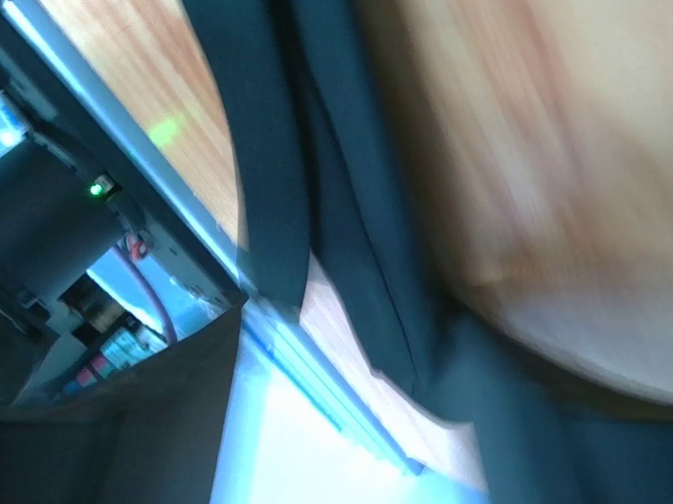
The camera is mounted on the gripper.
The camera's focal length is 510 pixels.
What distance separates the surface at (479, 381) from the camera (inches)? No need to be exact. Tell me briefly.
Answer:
Along the camera's viewing axis, the surface at (479, 381) is 3 in out.
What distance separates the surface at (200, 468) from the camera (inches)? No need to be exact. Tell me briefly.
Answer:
Along the camera's viewing axis, the surface at (200, 468) is 3 in out.
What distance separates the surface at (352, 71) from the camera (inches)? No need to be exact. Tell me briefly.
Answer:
Along the camera's viewing axis, the surface at (352, 71) is 4 in out.
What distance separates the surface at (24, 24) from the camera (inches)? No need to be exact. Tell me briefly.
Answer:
Along the camera's viewing axis, the surface at (24, 24) is 7 in out.
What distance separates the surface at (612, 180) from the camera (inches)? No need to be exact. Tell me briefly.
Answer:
Along the camera's viewing axis, the surface at (612, 180) is 3 in out.
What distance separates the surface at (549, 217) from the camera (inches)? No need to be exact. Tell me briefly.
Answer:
Along the camera's viewing axis, the surface at (549, 217) is 4 in out.
